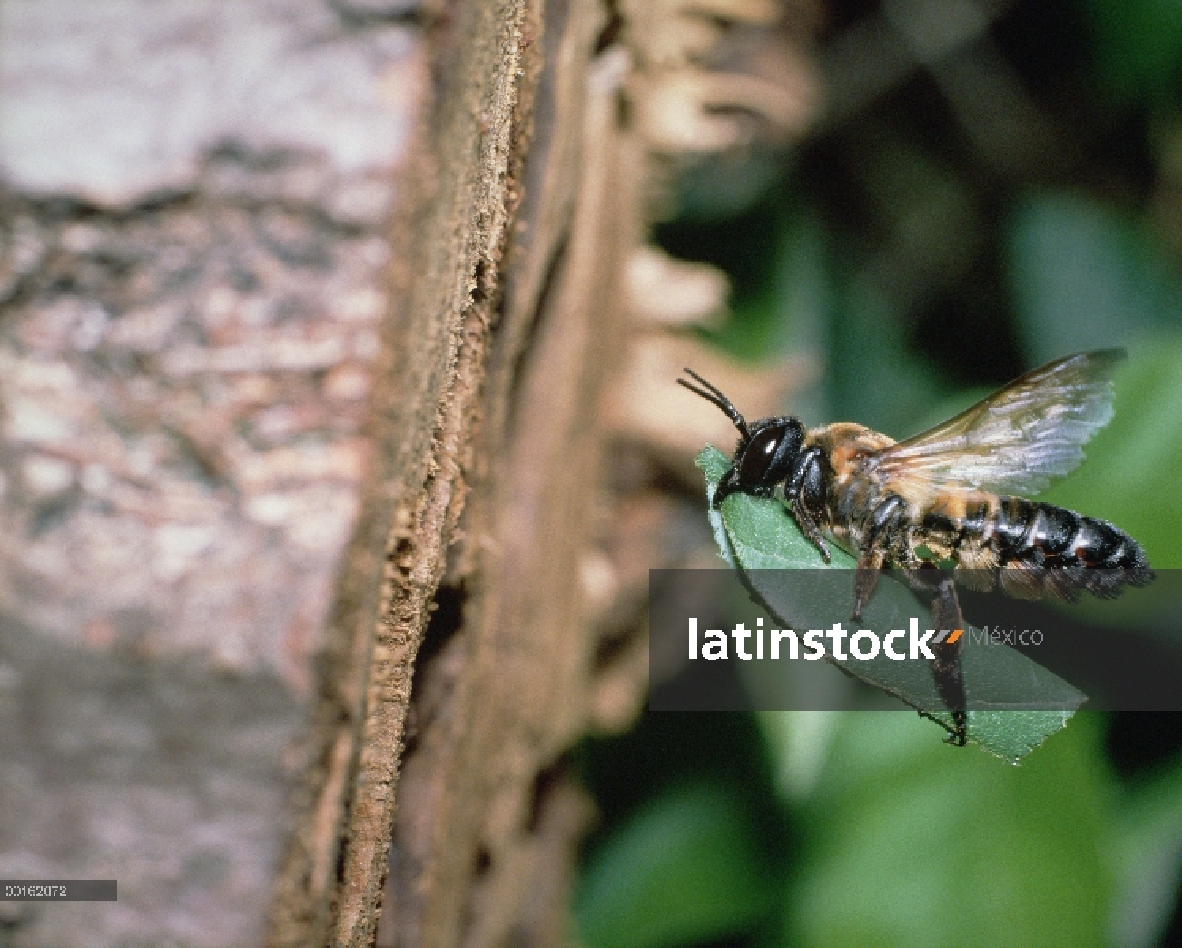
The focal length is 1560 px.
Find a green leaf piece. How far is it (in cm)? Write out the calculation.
Position in the image: (884, 612)
Edge pixels: (697, 463), (1048, 735)
Apparent span = √((1048 − 697)² + (735 − 463)²) = 444 px
True span ≈ 1.4 cm
Depth = focal length × true span / apparent span = 1560 × 1.4 / 444 = 4.9 cm
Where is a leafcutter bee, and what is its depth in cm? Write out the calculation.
Position in the image: (948, 496)
Edge pixels: (721, 482), (1138, 544)
Apparent span = √((1138 − 721)² + (544 − 482)²) = 422 px
True span ≈ 1.6 cm
Depth = focal length × true span / apparent span = 1560 × 1.6 / 422 = 5.9 cm
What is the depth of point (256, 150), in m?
0.044
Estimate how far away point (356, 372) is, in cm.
4.4
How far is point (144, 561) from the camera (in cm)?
4.3
